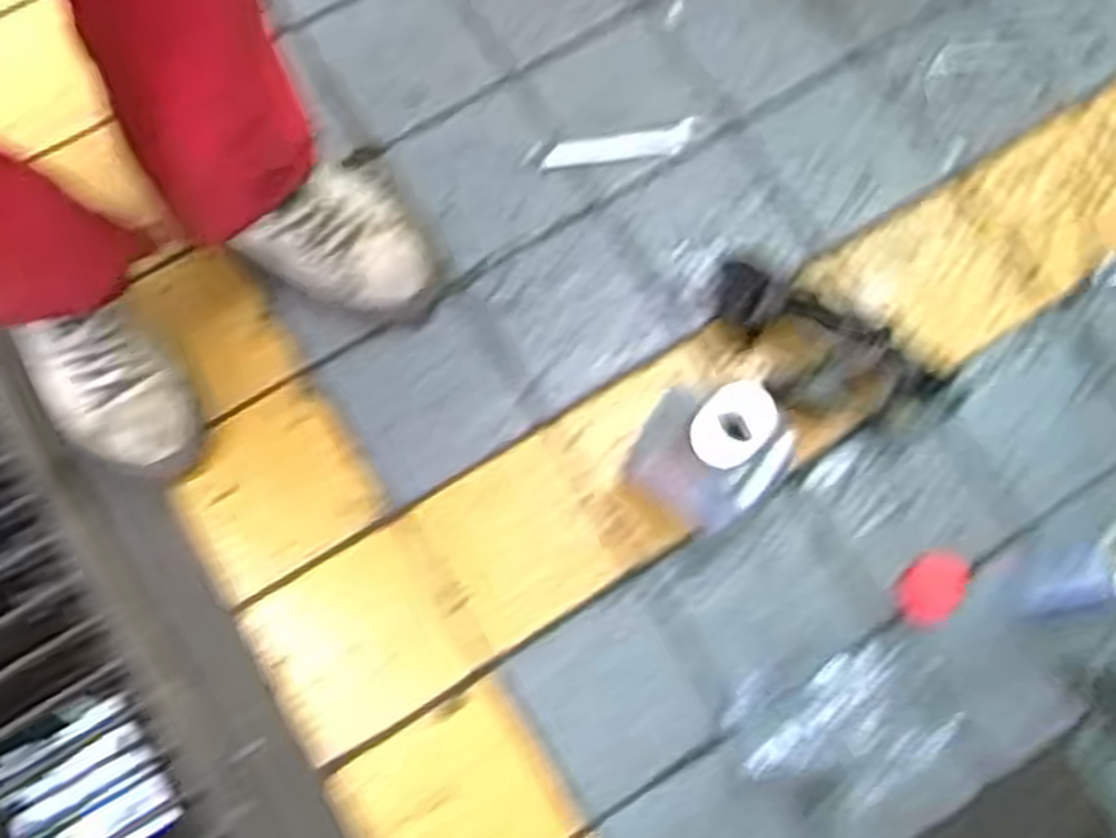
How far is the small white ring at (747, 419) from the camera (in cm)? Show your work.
Edges: (697, 457), (769, 392)
Actual size ~ 6.8 cm
Size in pixels = sqrt((769 - 697)**2 + (457 - 392)**2) = 97 px
Focal length ~ 1110 px
Distance = focal length * actual size / size in pixels = 1110 * 6.8 / 97 = 77.8 cm
